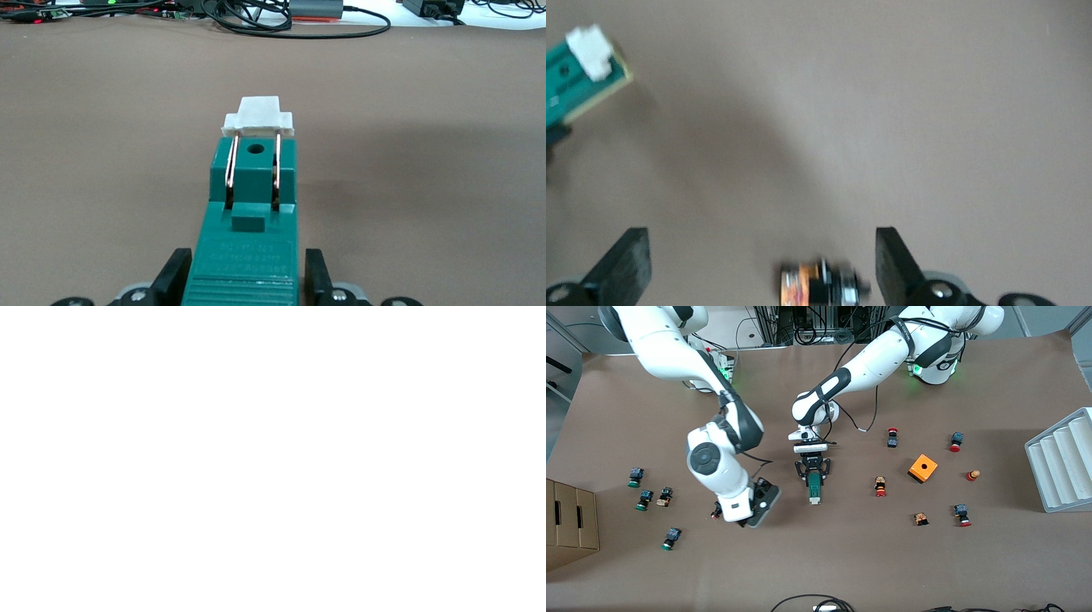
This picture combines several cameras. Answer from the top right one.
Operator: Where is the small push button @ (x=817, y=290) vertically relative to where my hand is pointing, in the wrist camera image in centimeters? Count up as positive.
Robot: -11.3
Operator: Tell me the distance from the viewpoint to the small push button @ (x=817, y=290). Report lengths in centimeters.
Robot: 31.7
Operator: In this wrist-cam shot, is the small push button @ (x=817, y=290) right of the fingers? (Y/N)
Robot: Y
